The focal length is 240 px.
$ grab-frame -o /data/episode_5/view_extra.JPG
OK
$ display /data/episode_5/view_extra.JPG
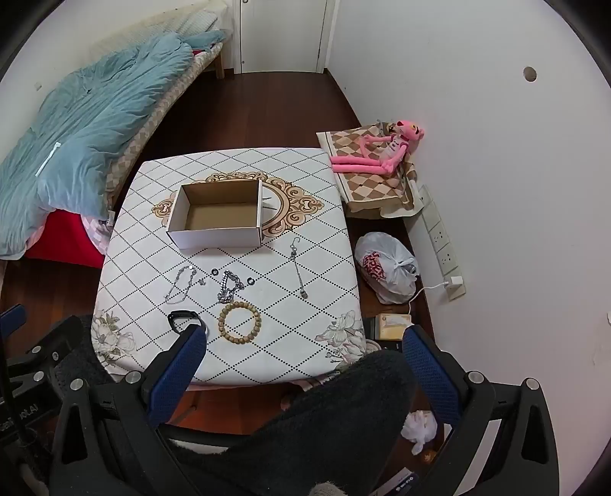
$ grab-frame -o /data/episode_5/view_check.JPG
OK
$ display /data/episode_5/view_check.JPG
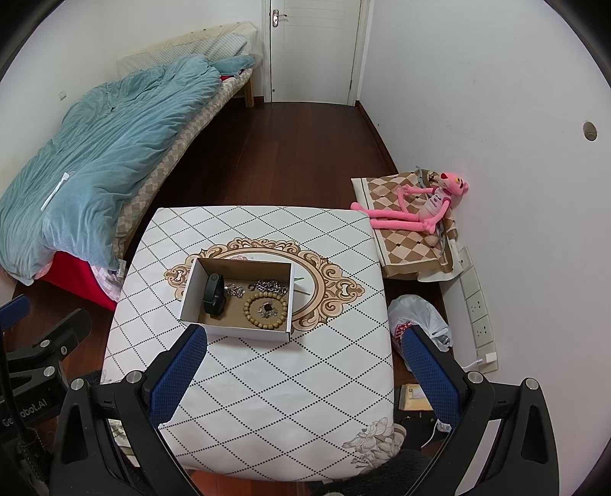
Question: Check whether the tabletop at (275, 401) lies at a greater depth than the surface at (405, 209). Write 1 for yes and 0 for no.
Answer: 0

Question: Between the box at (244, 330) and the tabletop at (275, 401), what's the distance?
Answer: Around 13.1 cm.

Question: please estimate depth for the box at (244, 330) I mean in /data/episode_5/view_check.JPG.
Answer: Around 33.5 cm.

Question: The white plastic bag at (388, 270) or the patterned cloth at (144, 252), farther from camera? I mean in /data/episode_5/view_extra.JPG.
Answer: The white plastic bag.

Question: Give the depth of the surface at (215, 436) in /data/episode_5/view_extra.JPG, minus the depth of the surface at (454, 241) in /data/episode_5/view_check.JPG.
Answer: -41.1 cm.

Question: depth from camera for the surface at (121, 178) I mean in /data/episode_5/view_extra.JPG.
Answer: Around 58.2 cm.

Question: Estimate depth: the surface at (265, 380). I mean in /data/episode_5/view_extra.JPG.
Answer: Around 36.0 cm.

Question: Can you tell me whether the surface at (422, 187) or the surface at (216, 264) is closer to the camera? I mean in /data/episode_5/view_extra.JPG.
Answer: The surface at (216, 264).

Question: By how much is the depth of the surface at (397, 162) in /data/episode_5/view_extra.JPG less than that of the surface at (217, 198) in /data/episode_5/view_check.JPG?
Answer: 39.1 cm.

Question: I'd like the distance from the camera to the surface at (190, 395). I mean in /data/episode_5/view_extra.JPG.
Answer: Around 67.0 cm.

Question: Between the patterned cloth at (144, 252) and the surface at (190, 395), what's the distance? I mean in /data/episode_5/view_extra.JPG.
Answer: Around 56.2 cm.

